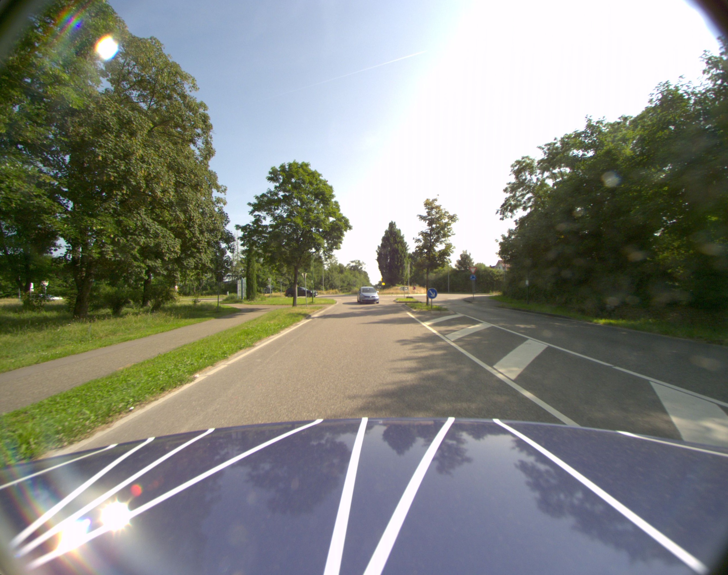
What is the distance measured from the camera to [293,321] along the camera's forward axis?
1245cm

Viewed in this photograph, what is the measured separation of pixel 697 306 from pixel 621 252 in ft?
11.9

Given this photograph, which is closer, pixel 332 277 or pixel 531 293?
pixel 531 293

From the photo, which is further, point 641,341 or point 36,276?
point 36,276

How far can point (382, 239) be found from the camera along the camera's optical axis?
42.3m

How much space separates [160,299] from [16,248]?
1252 cm

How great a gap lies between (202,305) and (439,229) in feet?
60.4

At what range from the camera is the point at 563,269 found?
20.0 metres

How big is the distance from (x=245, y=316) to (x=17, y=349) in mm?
8937

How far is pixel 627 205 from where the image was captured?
13.2 meters

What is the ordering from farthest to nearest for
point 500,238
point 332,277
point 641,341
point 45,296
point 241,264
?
point 332,277
point 241,264
point 500,238
point 45,296
point 641,341

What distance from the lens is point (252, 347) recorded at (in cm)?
754

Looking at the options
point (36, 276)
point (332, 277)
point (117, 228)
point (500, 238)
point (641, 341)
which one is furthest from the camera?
point (332, 277)

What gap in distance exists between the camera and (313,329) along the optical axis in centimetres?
1056

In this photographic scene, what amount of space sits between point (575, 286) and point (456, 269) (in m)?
43.3

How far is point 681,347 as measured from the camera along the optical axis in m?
6.97

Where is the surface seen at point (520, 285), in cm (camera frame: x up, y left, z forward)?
(44, -1375, 2271)

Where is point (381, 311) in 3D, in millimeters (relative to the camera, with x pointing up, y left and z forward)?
(-1386, -1058, 16990)

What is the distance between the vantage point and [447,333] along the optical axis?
8.80 meters

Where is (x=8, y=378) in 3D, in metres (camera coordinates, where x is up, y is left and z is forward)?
(-1.79, 7.30, 5.23)

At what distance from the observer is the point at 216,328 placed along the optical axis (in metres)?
11.4

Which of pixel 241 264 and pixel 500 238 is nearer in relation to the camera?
pixel 500 238

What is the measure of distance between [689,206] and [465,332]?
11394 mm
